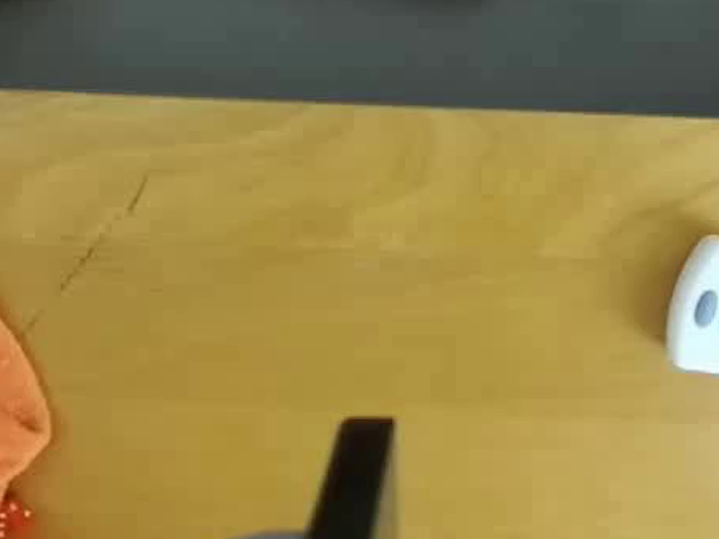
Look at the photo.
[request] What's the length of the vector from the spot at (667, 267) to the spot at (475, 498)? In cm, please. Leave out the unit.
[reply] 15
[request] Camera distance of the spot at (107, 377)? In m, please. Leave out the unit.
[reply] 0.57
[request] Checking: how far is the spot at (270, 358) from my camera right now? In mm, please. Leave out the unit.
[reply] 564
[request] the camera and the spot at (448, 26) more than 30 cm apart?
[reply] Yes.
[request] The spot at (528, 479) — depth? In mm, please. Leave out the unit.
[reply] 561
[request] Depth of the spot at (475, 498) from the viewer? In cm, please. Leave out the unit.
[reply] 57
